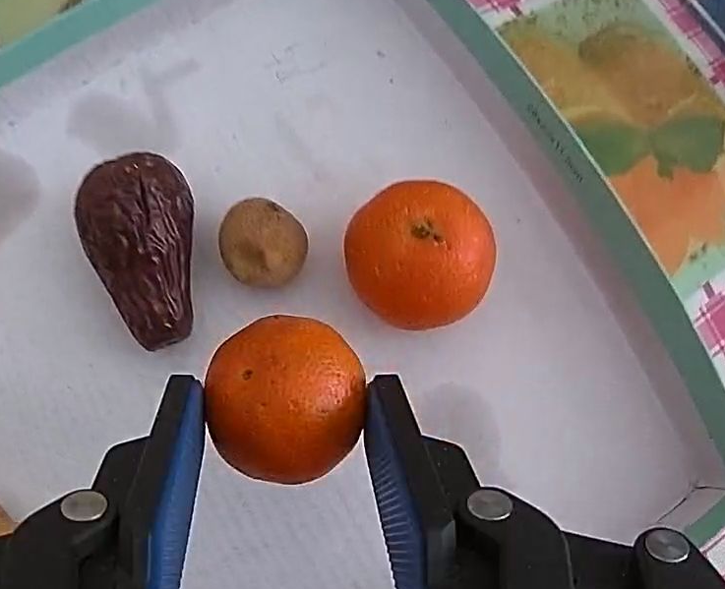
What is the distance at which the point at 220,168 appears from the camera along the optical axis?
0.574ft

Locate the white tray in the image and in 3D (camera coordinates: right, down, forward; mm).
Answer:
(45, 114), at (-108, -61, 180)

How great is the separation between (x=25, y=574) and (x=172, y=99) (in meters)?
0.157

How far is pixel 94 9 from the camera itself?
0.161 meters

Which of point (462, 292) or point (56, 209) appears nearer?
point (462, 292)

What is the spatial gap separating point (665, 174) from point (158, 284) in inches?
6.23

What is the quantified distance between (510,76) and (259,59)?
0.266 feet

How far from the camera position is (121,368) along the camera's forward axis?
0.161m

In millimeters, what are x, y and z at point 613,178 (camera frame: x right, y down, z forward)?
(80, -35, 177)

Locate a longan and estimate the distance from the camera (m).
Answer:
[264,242], 0.149 m

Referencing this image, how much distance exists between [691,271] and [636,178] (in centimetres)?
3.4

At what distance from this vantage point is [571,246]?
0.169 meters

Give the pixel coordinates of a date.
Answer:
(136,247)

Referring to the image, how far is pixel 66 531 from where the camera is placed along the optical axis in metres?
0.069

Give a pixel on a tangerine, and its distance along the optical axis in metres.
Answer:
[286,399], 0.108 metres

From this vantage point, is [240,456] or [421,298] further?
[421,298]

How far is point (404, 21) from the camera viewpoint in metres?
0.187

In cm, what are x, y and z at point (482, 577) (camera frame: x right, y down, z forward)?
(1.7, 3.8, 7.4)

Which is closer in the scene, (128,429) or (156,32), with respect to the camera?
(128,429)

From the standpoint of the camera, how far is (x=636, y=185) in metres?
0.176

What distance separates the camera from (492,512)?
80mm
